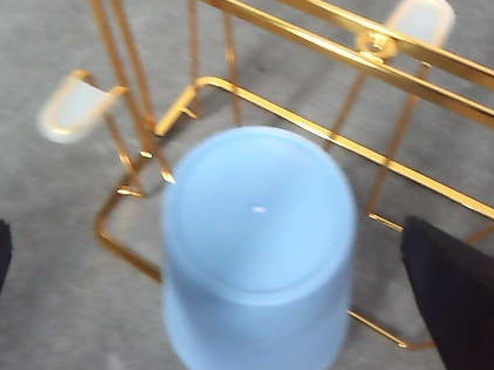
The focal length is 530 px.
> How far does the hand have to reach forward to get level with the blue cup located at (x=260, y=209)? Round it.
Roughly 3 cm
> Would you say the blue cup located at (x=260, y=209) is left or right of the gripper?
Right
